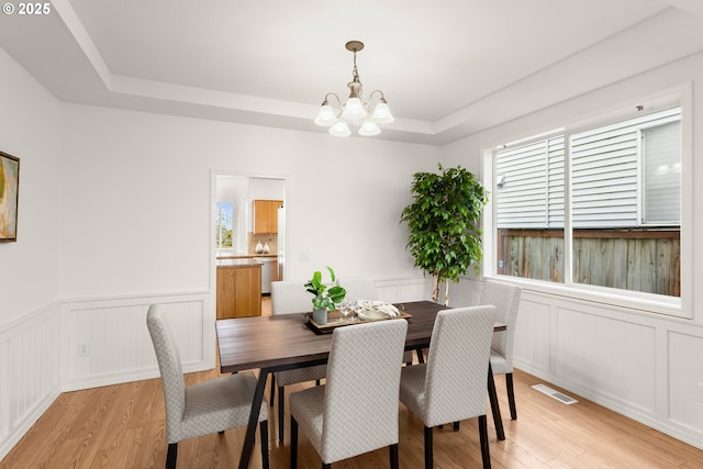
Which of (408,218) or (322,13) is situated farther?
(408,218)

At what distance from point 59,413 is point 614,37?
477 cm

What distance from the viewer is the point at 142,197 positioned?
3.39 metres

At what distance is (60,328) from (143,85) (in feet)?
7.20

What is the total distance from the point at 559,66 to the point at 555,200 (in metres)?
1.21

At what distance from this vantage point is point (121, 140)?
3.31m

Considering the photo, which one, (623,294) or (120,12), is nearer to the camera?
(120,12)

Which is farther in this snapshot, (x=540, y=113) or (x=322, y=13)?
(x=540, y=113)

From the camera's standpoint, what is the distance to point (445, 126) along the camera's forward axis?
400 cm

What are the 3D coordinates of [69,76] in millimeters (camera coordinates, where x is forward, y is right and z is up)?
(2596, -2027, 1138)

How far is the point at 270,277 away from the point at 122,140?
4552mm

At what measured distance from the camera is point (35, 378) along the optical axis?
2658 millimetres

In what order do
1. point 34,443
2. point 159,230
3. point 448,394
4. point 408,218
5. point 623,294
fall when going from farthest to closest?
point 408,218 > point 159,230 > point 623,294 > point 34,443 > point 448,394

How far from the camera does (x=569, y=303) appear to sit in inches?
121

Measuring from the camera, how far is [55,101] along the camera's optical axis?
9.84 ft

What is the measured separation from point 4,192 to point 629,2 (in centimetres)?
388

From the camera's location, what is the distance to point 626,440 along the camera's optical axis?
2.36 metres

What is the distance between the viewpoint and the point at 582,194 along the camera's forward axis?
3.18 metres

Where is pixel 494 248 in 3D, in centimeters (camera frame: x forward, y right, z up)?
(412, 164, -16)

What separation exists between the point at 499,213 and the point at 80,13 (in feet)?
13.0

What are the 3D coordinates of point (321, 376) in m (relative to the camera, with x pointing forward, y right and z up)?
(2.58, -0.22, -1.01)

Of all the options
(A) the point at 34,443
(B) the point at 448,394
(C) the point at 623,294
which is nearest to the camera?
(B) the point at 448,394

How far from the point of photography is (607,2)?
2.04 meters
